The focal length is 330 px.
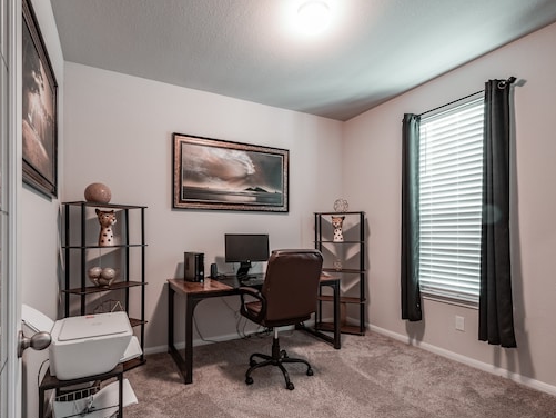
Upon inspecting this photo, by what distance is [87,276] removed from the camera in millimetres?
2775

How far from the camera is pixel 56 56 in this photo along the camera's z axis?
7.81 ft

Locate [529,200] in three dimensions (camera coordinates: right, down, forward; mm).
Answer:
(1846, -59, 2477)

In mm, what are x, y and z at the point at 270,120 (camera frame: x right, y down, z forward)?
(-95, -1012, 3833)

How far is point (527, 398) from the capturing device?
7.41ft

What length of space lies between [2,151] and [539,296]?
309 cm

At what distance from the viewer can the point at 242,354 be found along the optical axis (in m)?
3.06

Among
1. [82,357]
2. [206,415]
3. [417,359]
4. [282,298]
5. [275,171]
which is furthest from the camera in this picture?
[275,171]

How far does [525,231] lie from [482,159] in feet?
2.17

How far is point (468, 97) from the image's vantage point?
2876 mm

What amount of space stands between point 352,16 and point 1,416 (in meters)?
2.58

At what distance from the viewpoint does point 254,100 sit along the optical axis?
3669 mm

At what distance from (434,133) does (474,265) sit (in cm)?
127

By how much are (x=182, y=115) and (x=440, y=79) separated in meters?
2.48

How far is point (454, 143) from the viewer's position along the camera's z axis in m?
3.04

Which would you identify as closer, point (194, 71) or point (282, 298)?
point (282, 298)

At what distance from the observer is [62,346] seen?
4.33 feet

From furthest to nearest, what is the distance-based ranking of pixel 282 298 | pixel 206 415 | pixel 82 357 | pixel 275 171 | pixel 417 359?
pixel 275 171 > pixel 417 359 > pixel 282 298 > pixel 206 415 > pixel 82 357

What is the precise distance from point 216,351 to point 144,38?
2732 mm

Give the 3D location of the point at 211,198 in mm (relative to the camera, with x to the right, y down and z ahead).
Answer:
(-692, -107, 3407)

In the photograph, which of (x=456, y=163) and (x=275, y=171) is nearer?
(x=456, y=163)

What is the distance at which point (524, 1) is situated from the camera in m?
2.13

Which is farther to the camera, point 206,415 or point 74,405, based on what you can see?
point 206,415
